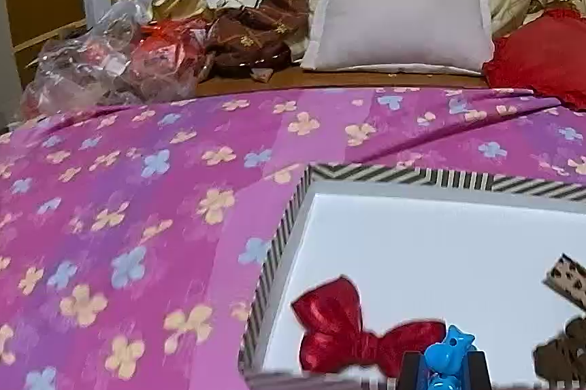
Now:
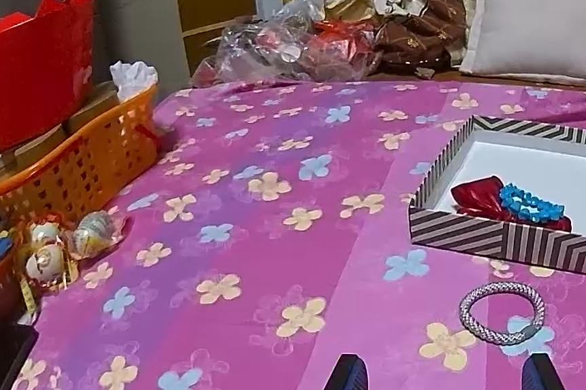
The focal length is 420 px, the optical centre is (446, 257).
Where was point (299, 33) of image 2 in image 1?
[124, 41]
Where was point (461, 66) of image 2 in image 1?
[303, 61]
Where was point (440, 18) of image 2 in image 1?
[278, 7]
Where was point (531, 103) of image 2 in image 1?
[383, 119]
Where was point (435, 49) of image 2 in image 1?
[272, 46]
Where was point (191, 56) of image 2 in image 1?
[21, 74]
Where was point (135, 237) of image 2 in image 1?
out of view
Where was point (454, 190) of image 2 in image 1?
[294, 306]
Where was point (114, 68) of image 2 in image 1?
out of view
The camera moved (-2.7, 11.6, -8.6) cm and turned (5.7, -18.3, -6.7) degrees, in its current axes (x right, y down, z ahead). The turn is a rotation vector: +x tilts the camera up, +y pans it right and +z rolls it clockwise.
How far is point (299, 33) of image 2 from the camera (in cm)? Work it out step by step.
In image 1: (124, 41)
Lens distortion: too large to triangulate
Estimated depth: about 90.0 cm
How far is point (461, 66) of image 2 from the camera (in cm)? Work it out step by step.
In image 1: (303, 61)
Lens distortion: too large to triangulate
Estimated depth: about 92.0 cm
